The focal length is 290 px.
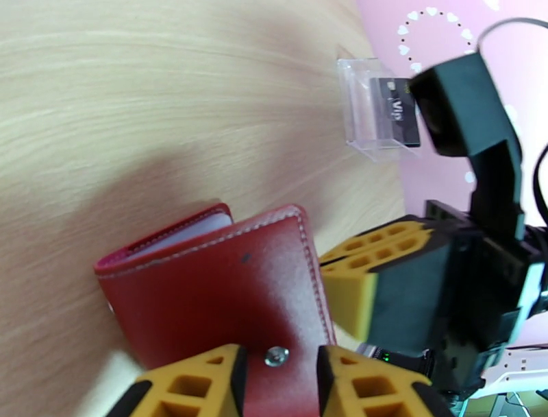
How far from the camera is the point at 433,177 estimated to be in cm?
51.5

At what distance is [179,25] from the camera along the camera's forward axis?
121mm

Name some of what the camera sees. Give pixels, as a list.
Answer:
- clear case (356, 103)

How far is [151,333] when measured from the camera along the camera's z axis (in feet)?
0.280

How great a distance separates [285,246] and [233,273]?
18 mm

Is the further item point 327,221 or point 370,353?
point 370,353

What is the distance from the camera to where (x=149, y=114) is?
111 millimetres

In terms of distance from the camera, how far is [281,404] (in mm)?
100

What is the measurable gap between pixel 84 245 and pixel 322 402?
9.9 centimetres

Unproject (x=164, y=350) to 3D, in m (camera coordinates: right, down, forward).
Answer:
(-0.039, 0.048, 0.087)

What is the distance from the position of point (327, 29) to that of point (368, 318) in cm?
30.4

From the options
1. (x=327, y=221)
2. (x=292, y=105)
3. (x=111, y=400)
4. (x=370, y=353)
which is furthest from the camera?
(x=370, y=353)

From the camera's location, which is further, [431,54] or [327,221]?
[431,54]

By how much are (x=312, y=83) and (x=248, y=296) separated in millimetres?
204

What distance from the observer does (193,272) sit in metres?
0.084

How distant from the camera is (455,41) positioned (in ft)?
1.306

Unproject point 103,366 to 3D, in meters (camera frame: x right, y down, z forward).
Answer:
(-0.069, 0.060, 0.085)

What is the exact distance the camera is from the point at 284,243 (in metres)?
0.089
